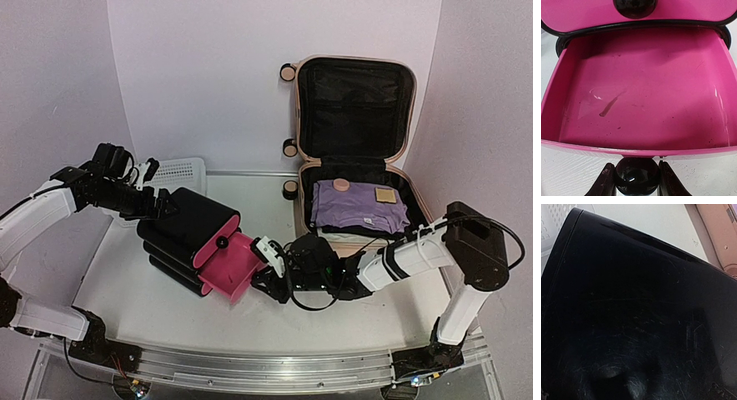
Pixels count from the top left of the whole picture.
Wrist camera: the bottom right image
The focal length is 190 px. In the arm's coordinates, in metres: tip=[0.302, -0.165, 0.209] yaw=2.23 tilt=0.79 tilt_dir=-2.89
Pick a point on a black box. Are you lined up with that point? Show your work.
Black box: at (638, 307)
Spot straight below the gripper: (613, 390)
Gap right in the picture ≈ 0.016 m
Gap up in the picture ≈ 0.055 m
Picture right, in the arm's axes = (cos(yaw), sin(yaw)) = (cos(2.23), sin(2.23)) = (-0.612, 0.790)
Picture up, in the arm's axes = (-sin(yaw), cos(yaw)) = (-0.790, -0.612)
Move = gap right × picture right + gap up × picture up = 0.016 × (-0.612, 0.790) + 0.055 × (-0.790, -0.612) = (-0.053, -0.021) m
Goal = tip + move = (0.302, -0.165) + (-0.053, -0.021) = (0.249, -0.186) m
Length of the move = √((-0.053)² + (-0.021)²) = 0.057 m
Lined up (within 0.02 m)? 0.057 ≥ 0.02, so no
